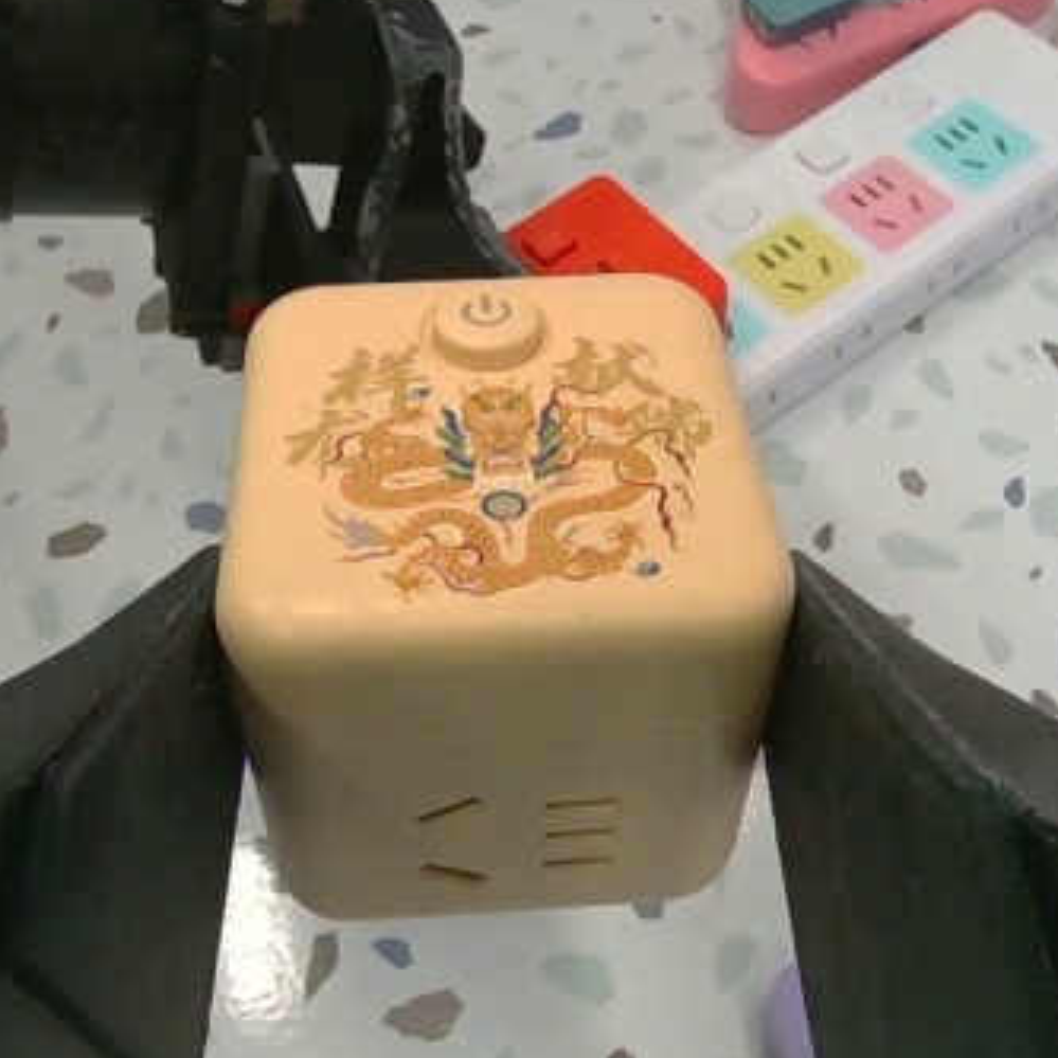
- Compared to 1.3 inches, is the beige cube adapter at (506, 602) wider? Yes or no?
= yes
